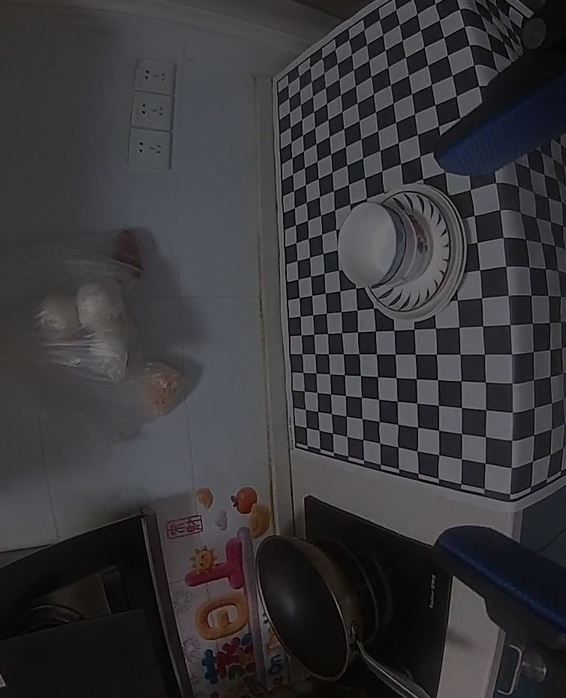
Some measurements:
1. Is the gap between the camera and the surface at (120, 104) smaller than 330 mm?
no
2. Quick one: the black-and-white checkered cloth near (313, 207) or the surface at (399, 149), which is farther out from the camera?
the black-and-white checkered cloth near (313, 207)
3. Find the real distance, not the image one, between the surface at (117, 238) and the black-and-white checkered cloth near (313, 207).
385 mm
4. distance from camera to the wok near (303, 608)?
856 mm
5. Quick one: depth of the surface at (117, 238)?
790 mm
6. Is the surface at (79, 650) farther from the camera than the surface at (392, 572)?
no
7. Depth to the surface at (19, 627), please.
529 mm
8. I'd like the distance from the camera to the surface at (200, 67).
892 mm
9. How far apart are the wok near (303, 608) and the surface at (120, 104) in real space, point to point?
1104 mm
